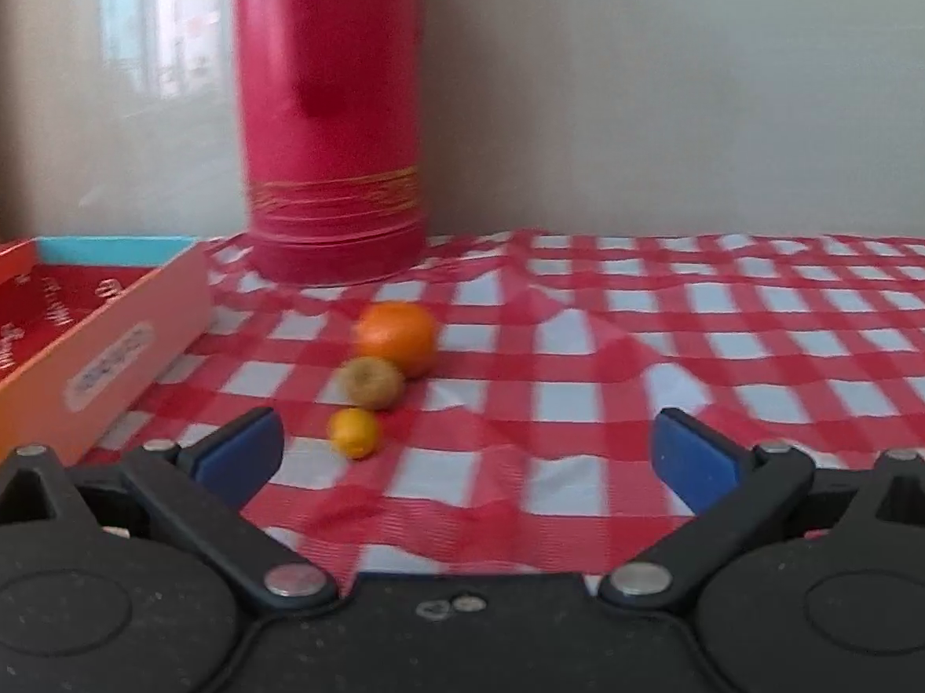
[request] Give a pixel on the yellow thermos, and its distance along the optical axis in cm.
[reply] I'd need a view that shows the yellow thermos, and this one doesn't.
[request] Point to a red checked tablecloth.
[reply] (760, 355)
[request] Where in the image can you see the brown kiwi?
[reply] (371, 382)
